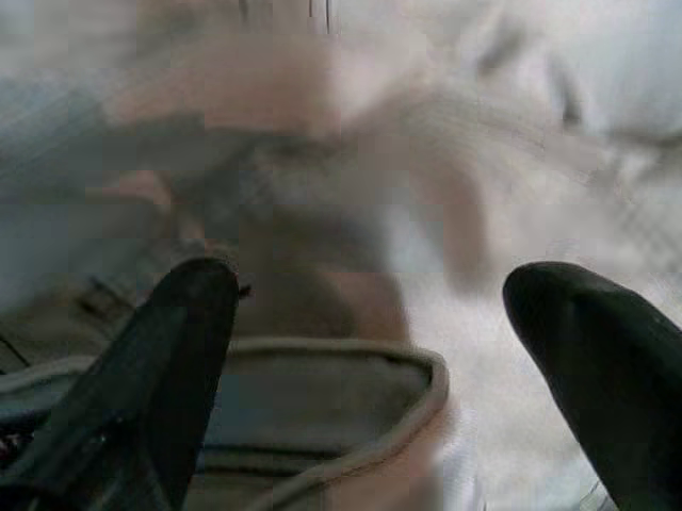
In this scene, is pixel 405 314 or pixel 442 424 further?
pixel 405 314

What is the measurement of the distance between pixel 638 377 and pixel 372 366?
2.20 inches

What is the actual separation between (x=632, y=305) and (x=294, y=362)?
69mm

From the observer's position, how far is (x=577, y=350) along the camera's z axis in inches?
3.05

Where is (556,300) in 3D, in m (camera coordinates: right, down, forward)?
(0.042, 0.010, 0.084)

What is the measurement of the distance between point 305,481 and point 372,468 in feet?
0.044

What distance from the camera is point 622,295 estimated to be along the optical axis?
79mm

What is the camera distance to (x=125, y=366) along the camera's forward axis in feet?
0.198

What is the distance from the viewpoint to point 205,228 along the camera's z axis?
114 millimetres

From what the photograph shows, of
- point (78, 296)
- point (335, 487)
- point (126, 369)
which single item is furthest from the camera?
point (78, 296)

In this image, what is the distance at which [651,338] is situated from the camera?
0.208ft

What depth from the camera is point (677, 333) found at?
0.064m

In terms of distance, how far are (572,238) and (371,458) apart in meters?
0.085

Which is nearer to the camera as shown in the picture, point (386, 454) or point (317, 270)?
point (386, 454)

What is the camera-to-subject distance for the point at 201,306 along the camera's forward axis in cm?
7.8

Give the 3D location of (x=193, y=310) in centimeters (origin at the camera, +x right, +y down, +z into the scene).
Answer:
(-2.5, 1.0, 7.4)

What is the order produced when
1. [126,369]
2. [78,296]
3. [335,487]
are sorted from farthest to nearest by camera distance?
[78,296], [335,487], [126,369]

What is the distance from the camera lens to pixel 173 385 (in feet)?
0.213

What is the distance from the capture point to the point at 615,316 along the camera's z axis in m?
0.072

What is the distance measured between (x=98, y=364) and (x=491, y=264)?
0.101 meters

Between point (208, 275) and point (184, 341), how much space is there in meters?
0.019

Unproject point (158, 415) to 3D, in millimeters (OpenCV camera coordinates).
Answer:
(-26, 24, 61)
